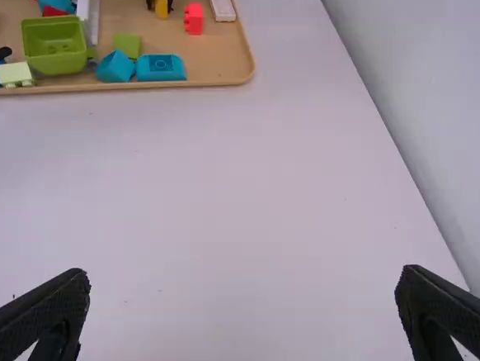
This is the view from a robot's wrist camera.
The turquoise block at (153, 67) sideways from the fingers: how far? left: 117 millimeters
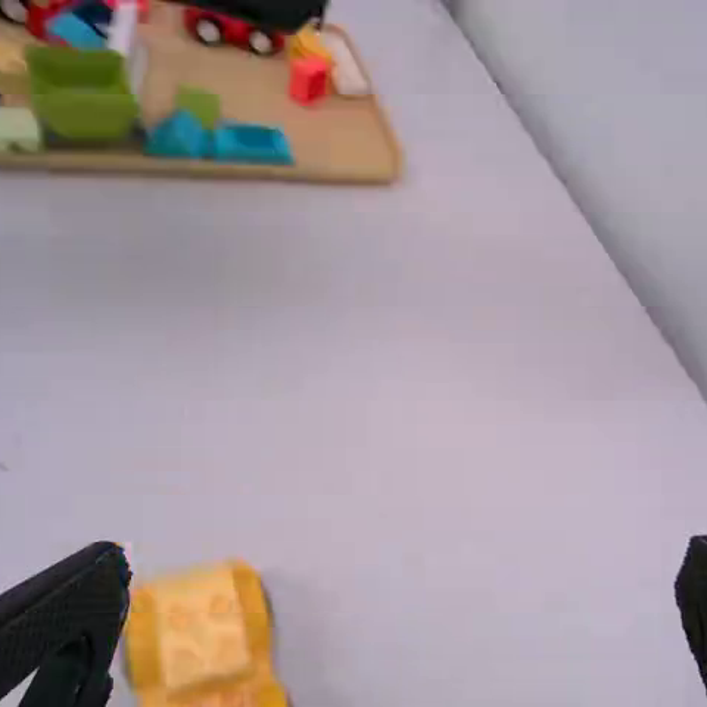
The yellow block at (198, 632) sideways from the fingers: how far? left: 82 millimeters
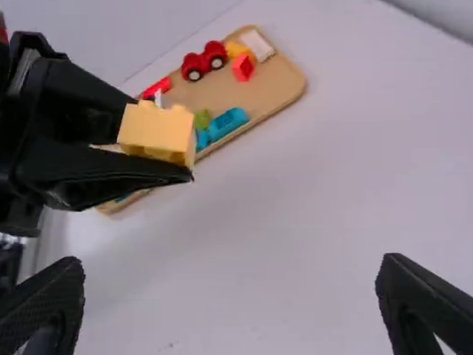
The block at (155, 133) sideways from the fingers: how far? left: 38 millimeters
